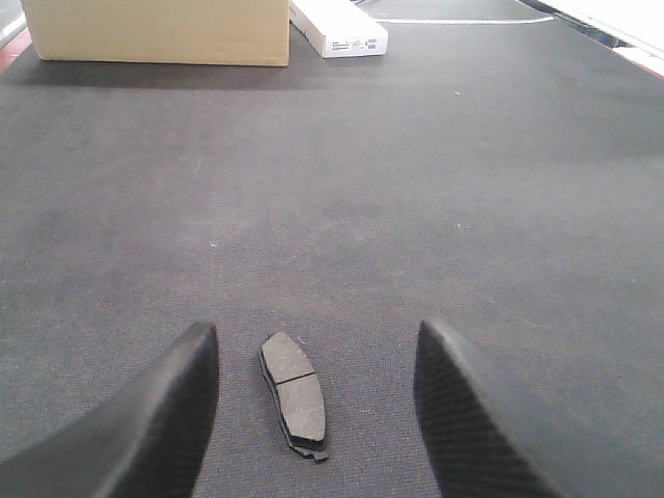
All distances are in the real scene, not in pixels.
est. distance the spot at (81, 232) to the spot at (402, 371)	14.1 inches
the spot at (354, 72) depth	38.9 inches
camera range to the spot at (402, 371)	16.4 inches
